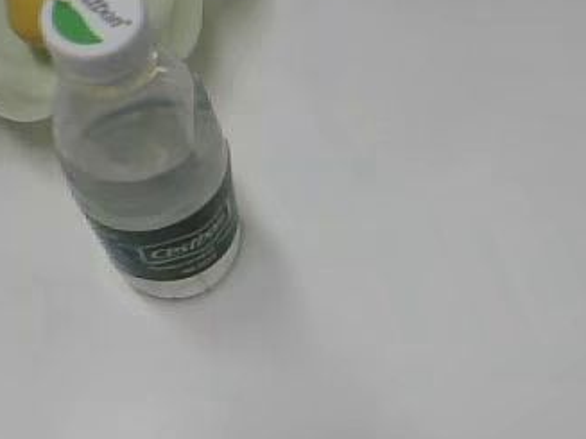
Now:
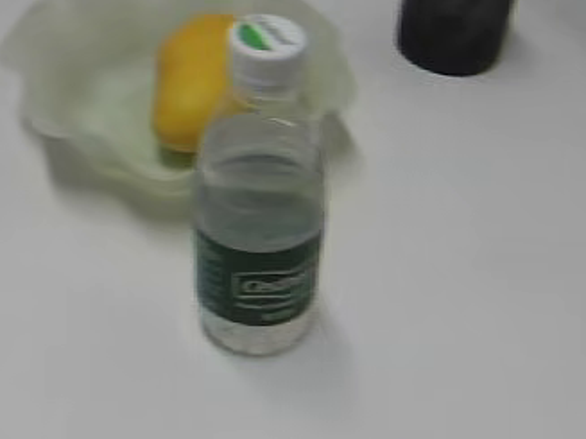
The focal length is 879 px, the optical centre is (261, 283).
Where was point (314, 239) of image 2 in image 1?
[217, 193]
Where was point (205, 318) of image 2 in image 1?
[122, 274]
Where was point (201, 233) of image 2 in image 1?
[94, 220]
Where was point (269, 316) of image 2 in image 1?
[189, 269]
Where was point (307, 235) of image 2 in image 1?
[209, 194]
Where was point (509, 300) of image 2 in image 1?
[456, 159]
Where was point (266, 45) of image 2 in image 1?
[94, 35]
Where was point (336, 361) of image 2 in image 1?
[276, 284]
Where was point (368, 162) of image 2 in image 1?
[276, 1]
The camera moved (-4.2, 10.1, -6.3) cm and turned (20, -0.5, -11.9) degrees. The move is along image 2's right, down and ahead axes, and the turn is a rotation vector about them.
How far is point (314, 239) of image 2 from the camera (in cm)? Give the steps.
Same point in image 1: (217, 193)
Lens distortion: small
Without the rotation = (217, 193) rotated by (-20, 0.5, 11.9) degrees = (211, 496)
Shift in y = 496 − 239 = 257 px
Pixels from centre = 496 − 283 = 213 px
Depth = (focal length × move down − pixels from centre × move ahead) ÷ shift = (879 × 10.1 − 213 × (-6.3)) ÷ 257 = (8877.9 − (-1341.9)) ÷ 257 = 10219.8 ÷ 257 = 39.8 cm
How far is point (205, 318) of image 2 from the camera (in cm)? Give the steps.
Same point in image 1: (122, 274)
Lens distortion: small
Without the rotation = (122, 274) rotated by (-20, 0.5, 11.9) degrees = (95, 560)
Shift in y = 560 − 318 = 242 px
Pixels from centre = 560 − 283 = 277 px
Depth = (focal length × move down − pixels from centre × move ahead) ÷ shift = (879 × 10.1 − 277 × (-6.3)) ÷ 242 = (8877.9 − (-1745.1)) ÷ 242 = 10623 ÷ 242 = 43.9 cm
